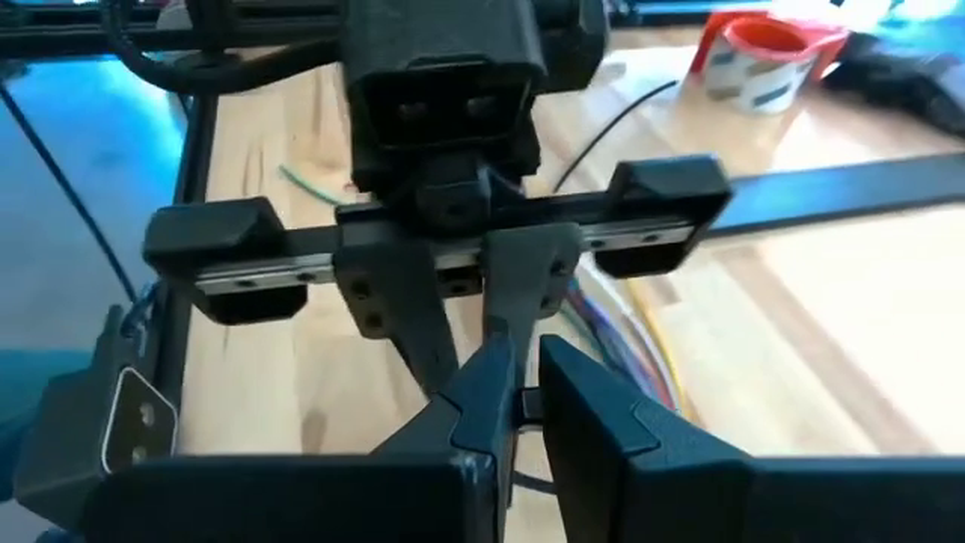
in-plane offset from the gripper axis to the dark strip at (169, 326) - Left 177 millimetres and down 62 millimetres.
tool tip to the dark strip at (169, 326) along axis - 136 millimetres.
